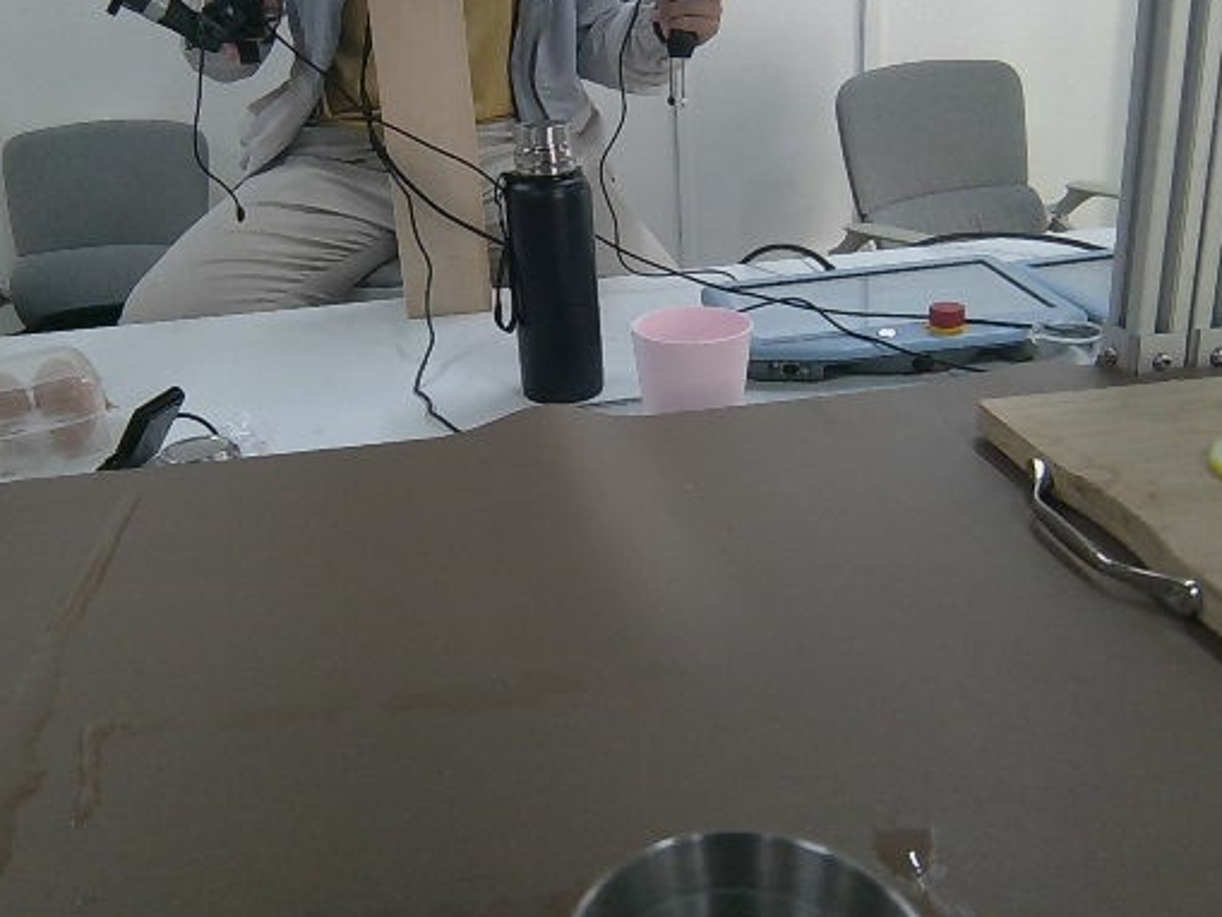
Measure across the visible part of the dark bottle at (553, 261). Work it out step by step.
True size ≈ 6.8 cm
Edges: (510, 265), (594, 259)
Size in the image = √((594 − 510)² + (265 − 259)²) = 84 px
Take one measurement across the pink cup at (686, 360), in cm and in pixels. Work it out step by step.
True size ≈ 7.0 cm
Edges: (635, 360), (747, 360)
Size in the image = 747 − 635 = 112 px
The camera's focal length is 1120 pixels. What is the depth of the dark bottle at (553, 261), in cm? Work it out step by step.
Depth = focal length × true size / size in the image = 1120 × 6.8 / 84 = 90.7 cm
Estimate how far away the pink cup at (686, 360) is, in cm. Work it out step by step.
Depth = focal length × true size / size in the image = 1120 × 7.0 / 112 = 70.0 cm
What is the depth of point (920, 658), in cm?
39.0
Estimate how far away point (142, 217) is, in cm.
228.1
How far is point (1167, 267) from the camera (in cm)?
59.0
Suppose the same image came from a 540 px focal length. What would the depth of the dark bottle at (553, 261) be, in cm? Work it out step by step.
Depth = focal length × true size / size in the image = 540 × 6.8 / 84 = 43.7 cm
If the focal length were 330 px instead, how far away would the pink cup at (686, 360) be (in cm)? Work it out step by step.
Depth = focal length × true size / size in the image = 330 × 7.0 / 112 = 20.6 cm
